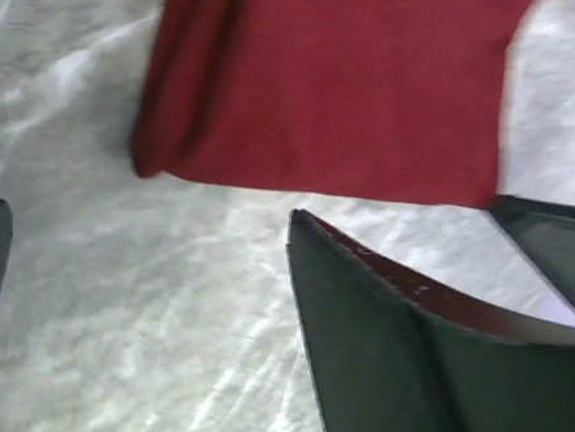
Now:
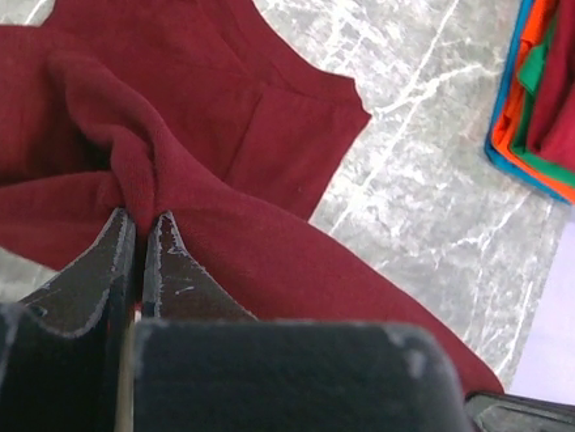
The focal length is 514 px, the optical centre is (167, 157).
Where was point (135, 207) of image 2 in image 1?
moved
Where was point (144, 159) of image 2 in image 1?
moved
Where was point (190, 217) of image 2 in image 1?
moved
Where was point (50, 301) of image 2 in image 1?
on the gripper
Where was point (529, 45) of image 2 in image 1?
out of view
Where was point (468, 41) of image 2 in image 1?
out of view
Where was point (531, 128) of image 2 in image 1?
out of view
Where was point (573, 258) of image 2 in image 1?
out of view
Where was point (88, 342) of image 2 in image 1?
on the gripper
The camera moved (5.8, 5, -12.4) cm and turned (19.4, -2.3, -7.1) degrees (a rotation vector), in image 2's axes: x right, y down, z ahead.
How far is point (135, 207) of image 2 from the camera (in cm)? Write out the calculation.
Match in image 1: it moved, so can't triangulate
Estimated depth ≈ 13.9 cm
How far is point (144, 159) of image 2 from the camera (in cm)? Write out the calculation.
Match in image 1: it moved, so can't triangulate
Estimated depth ≈ 14.7 cm
